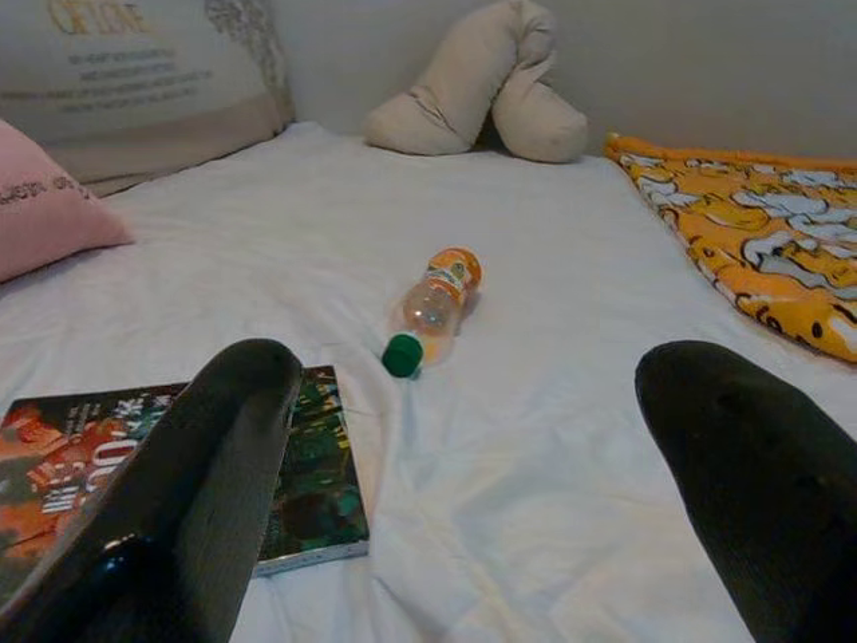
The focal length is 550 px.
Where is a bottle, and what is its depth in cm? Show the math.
Location: (426, 318)
Endpoints: (402, 300), (458, 325)
Apparent span = sqrt((458 - 402)^2 + (325 - 300)^2) = 61 px
Real span ≈ 5.8 cm
Distance = focal length * real span / apparent span = 550 * 5.8 / 61 = 52.3 cm
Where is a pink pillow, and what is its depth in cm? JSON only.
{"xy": [51, 217], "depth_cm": 54.2}
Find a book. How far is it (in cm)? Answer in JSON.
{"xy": [63, 442], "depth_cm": 33.3}
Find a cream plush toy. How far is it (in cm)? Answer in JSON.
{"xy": [492, 63], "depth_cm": 112.2}
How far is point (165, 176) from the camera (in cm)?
91.2
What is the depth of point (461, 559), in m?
0.29
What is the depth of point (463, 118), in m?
1.17
